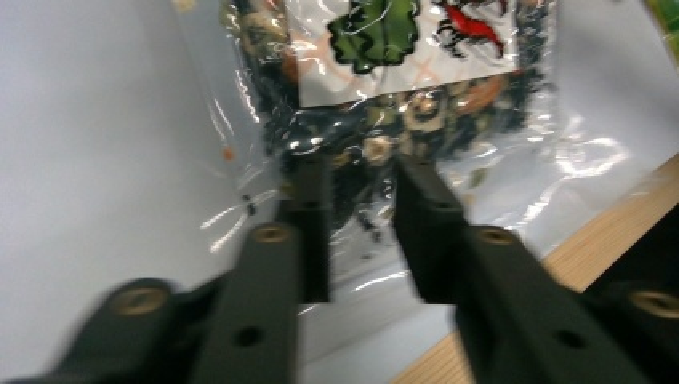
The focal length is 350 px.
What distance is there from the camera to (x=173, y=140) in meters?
0.120

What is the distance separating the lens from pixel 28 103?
0.350 ft

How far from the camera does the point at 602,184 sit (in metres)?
0.192

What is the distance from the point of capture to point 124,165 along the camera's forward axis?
0.366ft

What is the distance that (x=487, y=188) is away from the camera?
16.5 cm

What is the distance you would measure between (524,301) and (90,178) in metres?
0.121

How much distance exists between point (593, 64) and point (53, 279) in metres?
0.300

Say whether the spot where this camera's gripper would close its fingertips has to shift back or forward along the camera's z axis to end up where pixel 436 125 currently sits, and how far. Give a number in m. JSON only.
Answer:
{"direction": "forward", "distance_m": 0.027}

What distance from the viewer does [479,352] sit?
2.65 inches

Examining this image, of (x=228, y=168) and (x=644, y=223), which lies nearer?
(x=228, y=168)

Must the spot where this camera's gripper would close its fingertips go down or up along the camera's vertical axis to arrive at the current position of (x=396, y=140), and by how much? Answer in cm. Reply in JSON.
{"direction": "up", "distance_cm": 2.5}

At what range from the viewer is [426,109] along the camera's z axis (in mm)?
137

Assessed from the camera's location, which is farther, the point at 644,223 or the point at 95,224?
the point at 644,223

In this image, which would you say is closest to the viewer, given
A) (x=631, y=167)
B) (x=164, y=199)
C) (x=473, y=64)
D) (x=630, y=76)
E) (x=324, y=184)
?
(x=324, y=184)

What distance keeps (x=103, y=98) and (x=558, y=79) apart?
233 millimetres

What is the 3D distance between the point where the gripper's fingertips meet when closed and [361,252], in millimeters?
22

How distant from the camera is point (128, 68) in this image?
0.398 ft

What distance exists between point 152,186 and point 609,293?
12.3 cm

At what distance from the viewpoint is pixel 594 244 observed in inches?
6.85

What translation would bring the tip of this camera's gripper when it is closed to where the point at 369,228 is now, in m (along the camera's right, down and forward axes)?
(0.001, 0.007, 0.015)

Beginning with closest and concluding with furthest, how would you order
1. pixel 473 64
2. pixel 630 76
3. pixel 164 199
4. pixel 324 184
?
1. pixel 324 184
2. pixel 164 199
3. pixel 473 64
4. pixel 630 76

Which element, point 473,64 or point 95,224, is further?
point 473,64

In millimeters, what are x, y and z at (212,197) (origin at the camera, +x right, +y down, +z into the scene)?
(-44, 2, 120)

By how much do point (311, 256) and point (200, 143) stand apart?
0.227ft

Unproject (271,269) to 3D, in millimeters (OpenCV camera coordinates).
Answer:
(-12, 15, 64)

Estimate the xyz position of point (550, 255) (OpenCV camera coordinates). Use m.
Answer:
(0.100, 0.030, 0.162)
